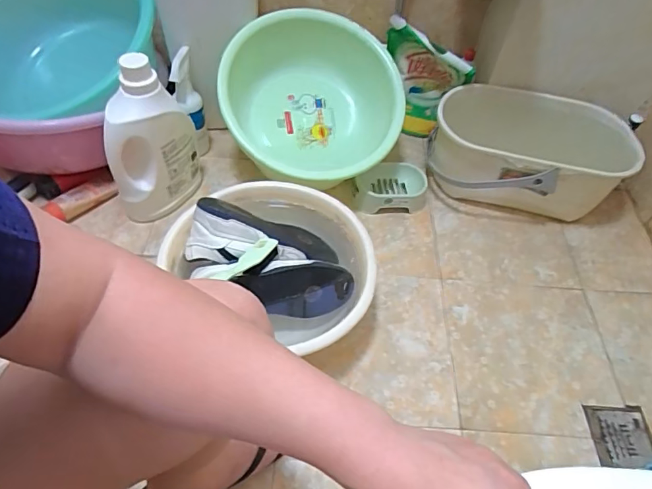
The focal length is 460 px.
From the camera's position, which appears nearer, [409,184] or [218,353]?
[218,353]

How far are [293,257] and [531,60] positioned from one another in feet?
2.225

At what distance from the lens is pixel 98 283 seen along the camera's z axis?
260 mm

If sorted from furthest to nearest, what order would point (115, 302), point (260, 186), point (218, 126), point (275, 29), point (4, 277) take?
point (218, 126), point (275, 29), point (260, 186), point (115, 302), point (4, 277)

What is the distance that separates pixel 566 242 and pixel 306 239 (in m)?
0.552

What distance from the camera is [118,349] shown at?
0.258 metres

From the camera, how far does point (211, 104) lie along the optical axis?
3.578 feet

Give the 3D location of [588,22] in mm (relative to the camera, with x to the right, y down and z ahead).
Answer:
(506, -429, 887)

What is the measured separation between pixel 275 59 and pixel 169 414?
2.982 ft

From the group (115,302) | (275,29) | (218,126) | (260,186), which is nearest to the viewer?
(115,302)

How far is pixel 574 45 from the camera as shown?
92.8 centimetres

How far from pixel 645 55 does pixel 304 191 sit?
728mm

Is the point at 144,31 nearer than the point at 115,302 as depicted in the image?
No

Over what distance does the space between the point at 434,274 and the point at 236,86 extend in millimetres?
620

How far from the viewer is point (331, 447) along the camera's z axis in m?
0.264

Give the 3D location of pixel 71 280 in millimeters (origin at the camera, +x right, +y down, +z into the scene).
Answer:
(-136, 19, 248)

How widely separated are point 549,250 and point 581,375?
0.269 meters

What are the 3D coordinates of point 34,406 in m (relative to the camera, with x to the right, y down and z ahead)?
(-0.212, 0.118, 0.339)

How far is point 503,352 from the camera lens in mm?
818

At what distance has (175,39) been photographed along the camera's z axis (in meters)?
1.005

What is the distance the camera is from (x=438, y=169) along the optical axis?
0.973m

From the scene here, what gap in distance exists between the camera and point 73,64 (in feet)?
3.319

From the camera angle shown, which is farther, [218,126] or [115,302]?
[218,126]
